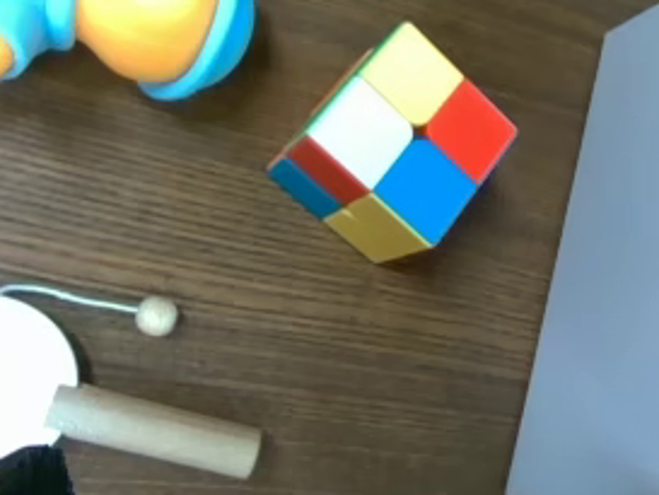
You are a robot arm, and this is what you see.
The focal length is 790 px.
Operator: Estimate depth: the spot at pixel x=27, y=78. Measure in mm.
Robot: Approximately 250 mm.
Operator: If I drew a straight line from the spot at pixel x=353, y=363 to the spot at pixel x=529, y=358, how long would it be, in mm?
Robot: Approximately 70 mm.
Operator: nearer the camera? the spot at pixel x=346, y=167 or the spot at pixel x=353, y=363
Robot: The spot at pixel x=346, y=167.
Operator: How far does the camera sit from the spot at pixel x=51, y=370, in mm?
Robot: Approximately 233 mm.
